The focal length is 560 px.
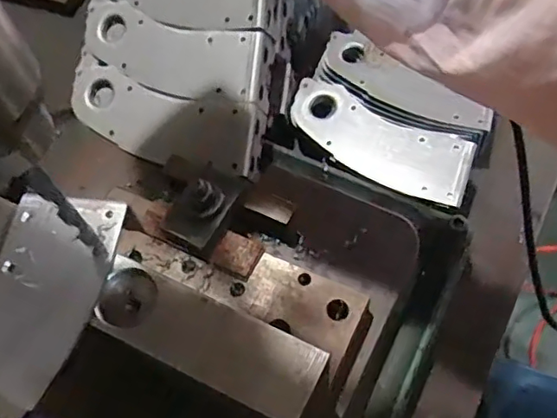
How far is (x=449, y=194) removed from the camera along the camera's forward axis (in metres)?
0.47

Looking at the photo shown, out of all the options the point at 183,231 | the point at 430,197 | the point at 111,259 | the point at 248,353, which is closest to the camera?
the point at 248,353

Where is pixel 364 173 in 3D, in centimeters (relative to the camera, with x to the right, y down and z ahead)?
(7.6, -3.1, 49.1)

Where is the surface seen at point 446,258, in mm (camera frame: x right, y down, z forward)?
(135, 40, 442)

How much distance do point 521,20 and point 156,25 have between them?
361mm

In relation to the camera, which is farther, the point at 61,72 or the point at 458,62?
the point at 61,72

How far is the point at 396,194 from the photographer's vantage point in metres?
0.48

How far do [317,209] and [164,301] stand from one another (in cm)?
18.5

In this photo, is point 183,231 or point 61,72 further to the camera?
point 61,72

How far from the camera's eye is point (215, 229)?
403mm

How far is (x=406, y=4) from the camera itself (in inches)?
9.35

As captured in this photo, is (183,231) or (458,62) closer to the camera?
(458,62)

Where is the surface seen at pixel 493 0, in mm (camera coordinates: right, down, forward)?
(86, -83, 221)

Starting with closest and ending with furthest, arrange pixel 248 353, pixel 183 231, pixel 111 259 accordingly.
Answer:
pixel 248 353 → pixel 111 259 → pixel 183 231

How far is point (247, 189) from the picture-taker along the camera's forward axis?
429 mm

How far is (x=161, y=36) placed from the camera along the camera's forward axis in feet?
1.63

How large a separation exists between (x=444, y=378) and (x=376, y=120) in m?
0.23

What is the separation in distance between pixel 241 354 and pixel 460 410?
240 mm

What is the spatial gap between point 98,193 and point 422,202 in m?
0.27

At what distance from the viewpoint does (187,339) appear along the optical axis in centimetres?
28.3

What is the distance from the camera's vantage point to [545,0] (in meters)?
0.20

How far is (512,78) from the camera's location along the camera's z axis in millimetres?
228

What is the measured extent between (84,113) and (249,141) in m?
0.15
